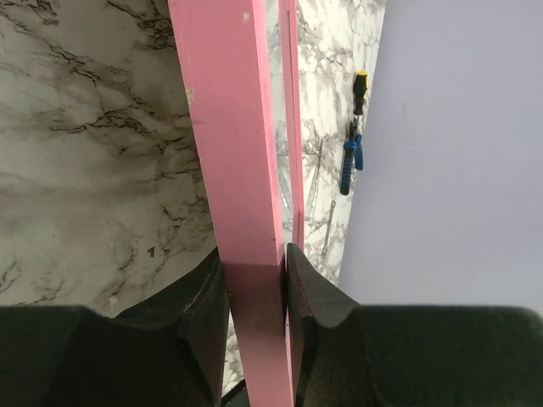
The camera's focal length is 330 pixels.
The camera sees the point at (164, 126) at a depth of 26 cm.
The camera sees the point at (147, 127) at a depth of 24 cm.
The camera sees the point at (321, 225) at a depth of 62 cm.
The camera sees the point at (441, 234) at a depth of 72 cm.
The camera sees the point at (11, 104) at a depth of 17 cm.
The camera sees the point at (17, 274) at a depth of 18 cm.
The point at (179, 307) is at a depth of 8 cm.
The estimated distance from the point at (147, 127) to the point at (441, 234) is 67 cm.
